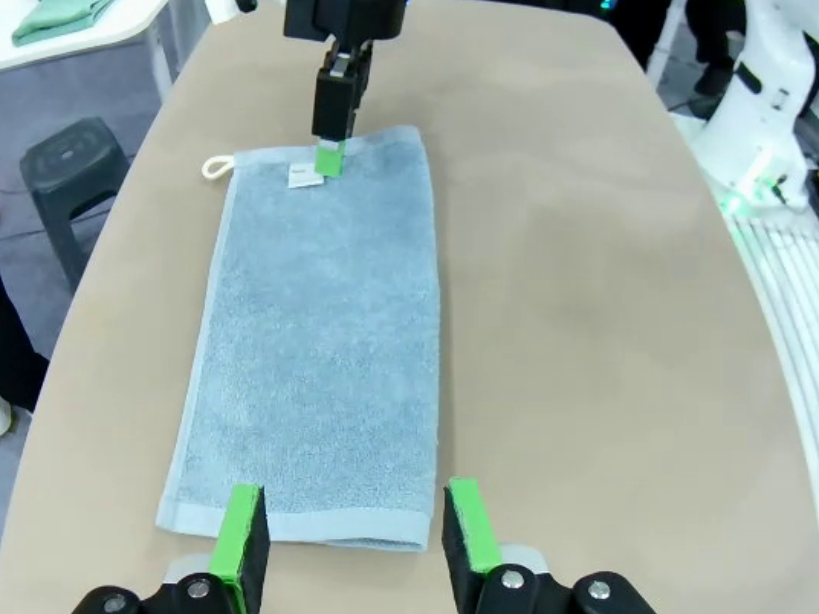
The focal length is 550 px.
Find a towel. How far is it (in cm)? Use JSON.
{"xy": [314, 391], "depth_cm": 37.0}
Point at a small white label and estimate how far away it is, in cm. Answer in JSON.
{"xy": [303, 176], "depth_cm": 47.7}
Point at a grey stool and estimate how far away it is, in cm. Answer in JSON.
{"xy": [75, 168], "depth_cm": 121.7}
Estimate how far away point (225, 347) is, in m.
0.389
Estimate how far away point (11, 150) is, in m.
2.014
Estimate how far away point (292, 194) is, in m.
0.468
